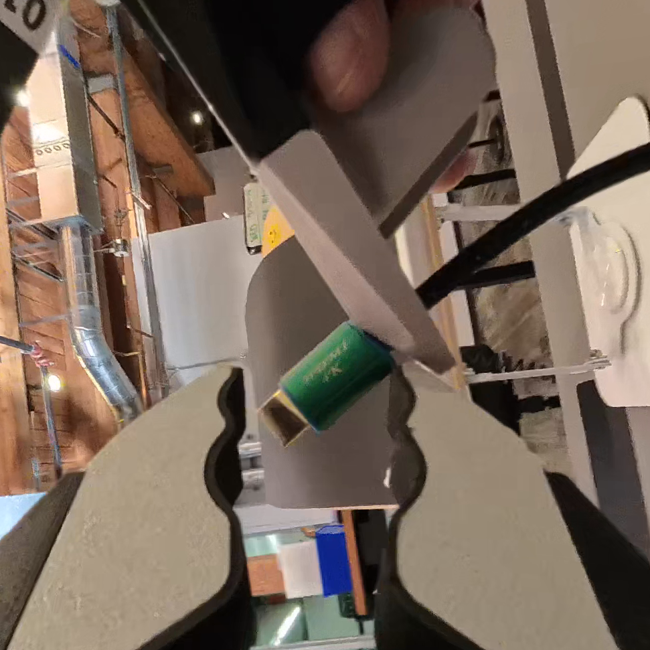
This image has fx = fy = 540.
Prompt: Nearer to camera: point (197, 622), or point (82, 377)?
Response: Point (197, 622)

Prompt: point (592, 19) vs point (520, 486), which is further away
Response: Point (592, 19)

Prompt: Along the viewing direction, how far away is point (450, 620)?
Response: 0.062 meters

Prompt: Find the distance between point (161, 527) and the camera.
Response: 0.076 meters

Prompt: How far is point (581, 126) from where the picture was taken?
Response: 0.523 meters

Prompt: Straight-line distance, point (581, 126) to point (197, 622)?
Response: 0.561 meters

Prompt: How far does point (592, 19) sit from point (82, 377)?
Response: 4.609 meters

